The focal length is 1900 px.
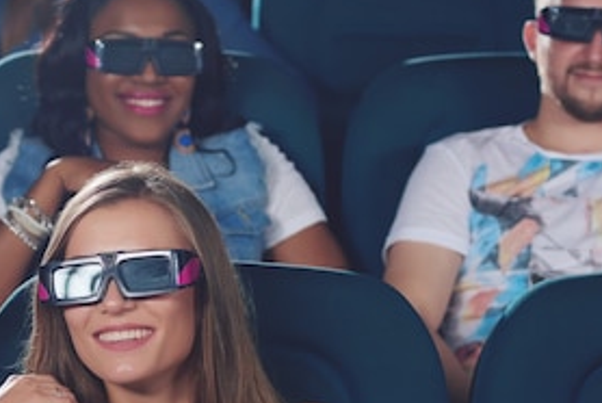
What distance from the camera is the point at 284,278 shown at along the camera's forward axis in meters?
1.97

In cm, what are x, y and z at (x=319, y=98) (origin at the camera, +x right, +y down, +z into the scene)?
(3, -18, 332)

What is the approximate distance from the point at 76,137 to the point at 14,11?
2.02 ft

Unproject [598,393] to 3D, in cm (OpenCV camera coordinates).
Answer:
(30, 20, 197)

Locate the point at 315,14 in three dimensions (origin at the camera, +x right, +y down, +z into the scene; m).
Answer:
(0.02, -0.33, 3.33)

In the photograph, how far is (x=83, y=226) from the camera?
6.10ft

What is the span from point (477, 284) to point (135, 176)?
891mm

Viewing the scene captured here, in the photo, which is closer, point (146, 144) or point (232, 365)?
point (232, 365)

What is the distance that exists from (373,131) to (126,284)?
100 centimetres

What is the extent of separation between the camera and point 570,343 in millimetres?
1967

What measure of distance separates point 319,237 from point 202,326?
829 mm

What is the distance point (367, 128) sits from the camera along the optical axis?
2.74m

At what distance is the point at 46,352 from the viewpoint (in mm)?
1849

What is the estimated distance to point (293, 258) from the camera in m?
2.70

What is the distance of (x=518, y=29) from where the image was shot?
3.46 meters

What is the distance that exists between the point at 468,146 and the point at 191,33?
0.42 meters

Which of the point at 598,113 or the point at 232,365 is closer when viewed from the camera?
the point at 232,365

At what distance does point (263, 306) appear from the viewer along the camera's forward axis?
1963mm

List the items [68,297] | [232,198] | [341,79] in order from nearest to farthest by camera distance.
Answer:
[68,297]
[232,198]
[341,79]

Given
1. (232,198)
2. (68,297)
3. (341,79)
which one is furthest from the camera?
(341,79)

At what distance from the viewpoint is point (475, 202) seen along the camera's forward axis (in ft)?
8.81

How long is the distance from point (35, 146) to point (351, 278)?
2.57 ft

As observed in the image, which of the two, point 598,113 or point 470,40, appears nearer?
point 598,113
